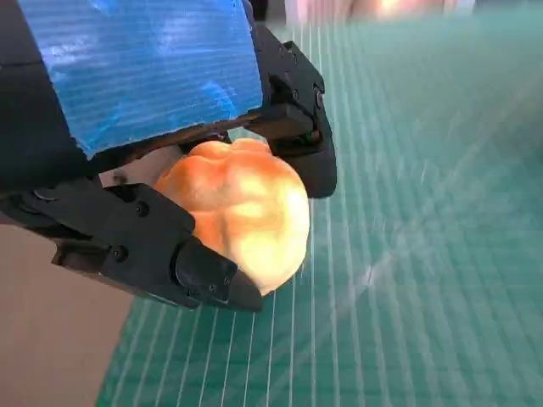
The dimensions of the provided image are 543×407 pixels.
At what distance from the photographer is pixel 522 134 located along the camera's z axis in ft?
0.826

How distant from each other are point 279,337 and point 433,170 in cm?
15.8

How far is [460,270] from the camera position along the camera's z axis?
0.177 m

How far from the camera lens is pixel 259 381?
5.91 inches

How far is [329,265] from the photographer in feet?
0.620

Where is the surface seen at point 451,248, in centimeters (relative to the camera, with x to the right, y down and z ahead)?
(10.3, 2.4, 18.8)

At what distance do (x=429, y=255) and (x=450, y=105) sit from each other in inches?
6.67

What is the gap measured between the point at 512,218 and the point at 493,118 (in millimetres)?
114

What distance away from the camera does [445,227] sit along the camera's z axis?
19.8cm

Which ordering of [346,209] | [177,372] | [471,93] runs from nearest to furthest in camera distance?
1. [177,372]
2. [346,209]
3. [471,93]

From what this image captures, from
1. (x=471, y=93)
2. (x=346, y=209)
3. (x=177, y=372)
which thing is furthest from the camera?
(x=471, y=93)

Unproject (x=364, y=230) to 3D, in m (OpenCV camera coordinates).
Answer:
(0.057, 0.015, 0.203)

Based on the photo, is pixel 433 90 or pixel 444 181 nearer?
pixel 444 181

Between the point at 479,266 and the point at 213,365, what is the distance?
0.484 feet

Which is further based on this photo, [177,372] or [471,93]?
[471,93]

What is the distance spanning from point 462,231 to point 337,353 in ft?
0.347

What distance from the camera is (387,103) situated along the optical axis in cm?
30.2

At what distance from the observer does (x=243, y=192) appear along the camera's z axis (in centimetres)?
12.3

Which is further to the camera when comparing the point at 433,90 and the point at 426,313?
the point at 433,90

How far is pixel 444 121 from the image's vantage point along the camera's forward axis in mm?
274

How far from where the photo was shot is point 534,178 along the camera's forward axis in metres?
0.218

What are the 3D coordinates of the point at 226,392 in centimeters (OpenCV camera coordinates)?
(-1.9, 8.4, 14.8)

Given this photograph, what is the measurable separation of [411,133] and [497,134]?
0.063 m
